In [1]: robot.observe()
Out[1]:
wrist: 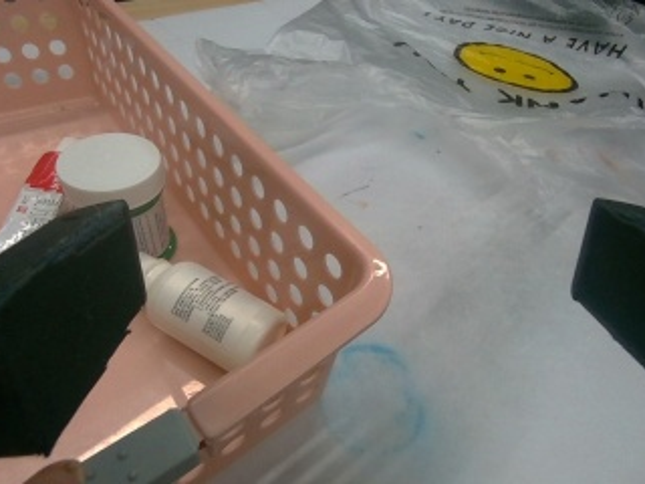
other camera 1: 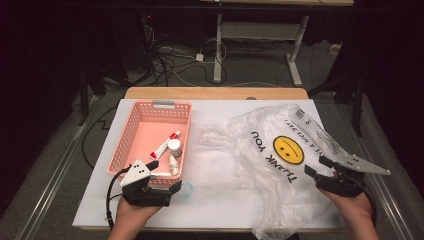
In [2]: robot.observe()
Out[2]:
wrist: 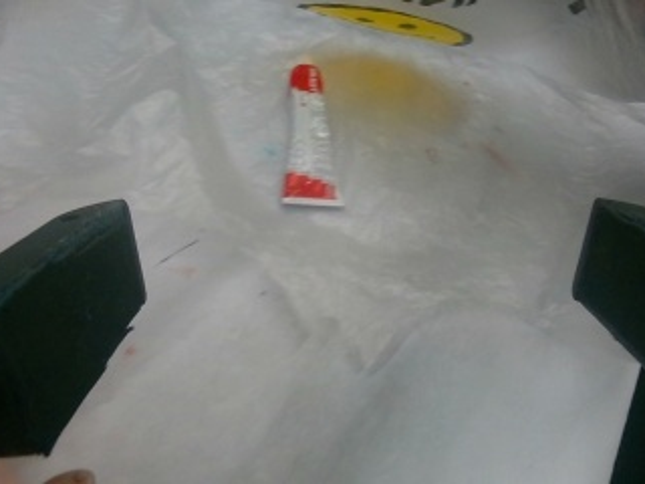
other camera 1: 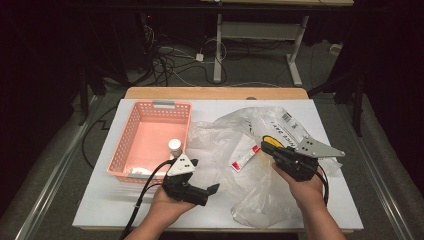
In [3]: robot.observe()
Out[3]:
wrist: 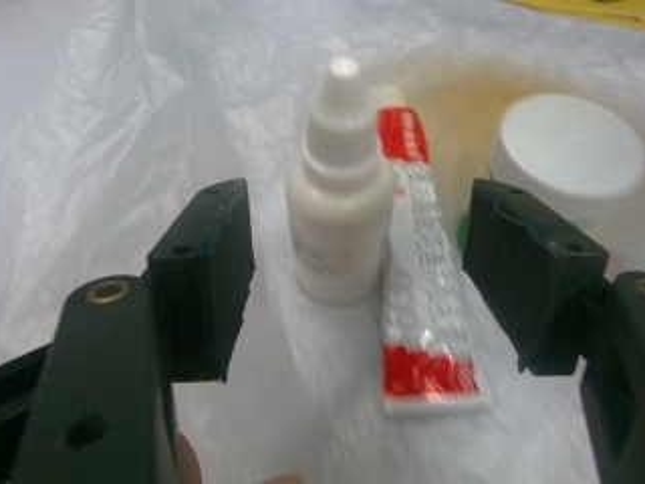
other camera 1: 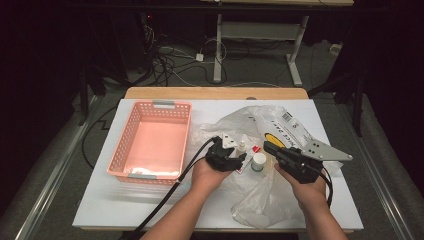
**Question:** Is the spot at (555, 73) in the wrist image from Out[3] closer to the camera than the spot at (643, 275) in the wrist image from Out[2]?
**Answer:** Nope

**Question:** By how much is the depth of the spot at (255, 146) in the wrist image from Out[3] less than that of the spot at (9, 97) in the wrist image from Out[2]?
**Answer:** 0.078 m

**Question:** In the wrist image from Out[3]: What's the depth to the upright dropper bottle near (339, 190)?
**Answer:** 0.097 m

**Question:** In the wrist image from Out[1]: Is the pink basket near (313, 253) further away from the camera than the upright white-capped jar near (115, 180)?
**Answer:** Nope

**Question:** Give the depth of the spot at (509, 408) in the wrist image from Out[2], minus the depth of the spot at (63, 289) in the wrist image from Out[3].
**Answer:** 0.031 m

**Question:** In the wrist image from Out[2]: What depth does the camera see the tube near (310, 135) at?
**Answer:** 0.261 m

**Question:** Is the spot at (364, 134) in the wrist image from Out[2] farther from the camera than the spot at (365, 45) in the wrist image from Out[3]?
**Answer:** Yep

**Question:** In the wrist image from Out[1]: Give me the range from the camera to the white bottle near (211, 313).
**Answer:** 0.167 m

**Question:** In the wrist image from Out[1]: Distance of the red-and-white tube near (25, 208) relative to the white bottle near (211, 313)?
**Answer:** 0.114 m

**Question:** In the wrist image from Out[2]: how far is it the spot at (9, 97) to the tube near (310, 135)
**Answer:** 0.182 m

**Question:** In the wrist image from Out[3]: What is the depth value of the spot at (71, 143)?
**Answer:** 0.181 m

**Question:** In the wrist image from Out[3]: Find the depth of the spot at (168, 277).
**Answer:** 0.067 m

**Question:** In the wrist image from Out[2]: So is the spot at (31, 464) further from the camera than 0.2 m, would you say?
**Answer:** Nope

